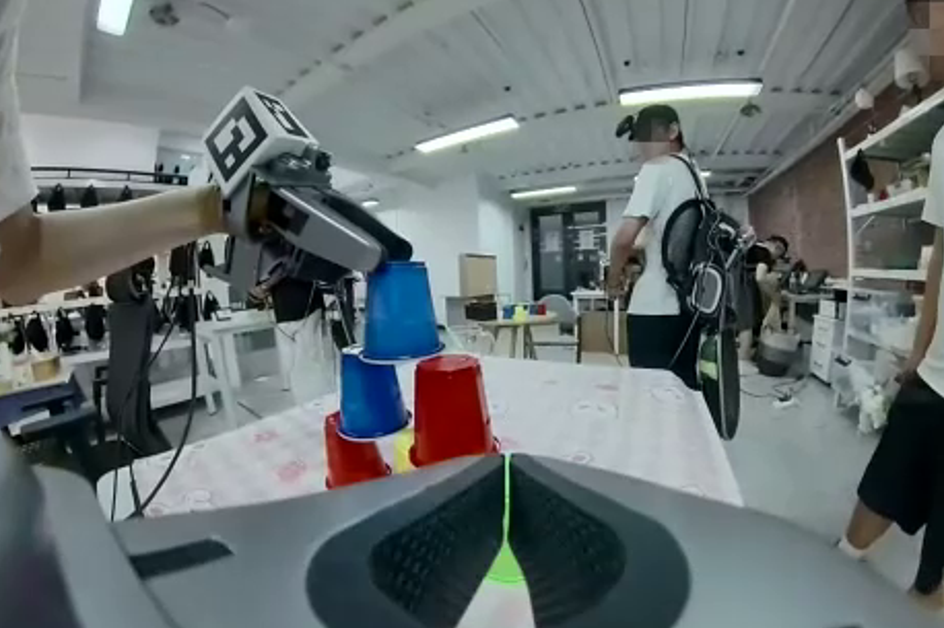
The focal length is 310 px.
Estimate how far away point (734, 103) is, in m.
2.708
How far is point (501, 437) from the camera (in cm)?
40.5
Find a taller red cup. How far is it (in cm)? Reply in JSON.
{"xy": [452, 406], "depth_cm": 21.5}
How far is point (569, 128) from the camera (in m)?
3.656
